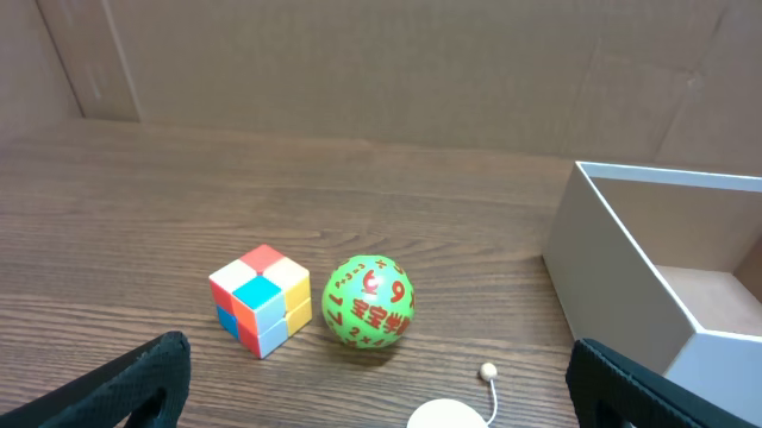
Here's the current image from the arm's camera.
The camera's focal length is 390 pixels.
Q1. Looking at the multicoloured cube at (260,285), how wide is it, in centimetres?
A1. 7.0 cm

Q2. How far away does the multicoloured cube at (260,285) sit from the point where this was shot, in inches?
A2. 10.2 in

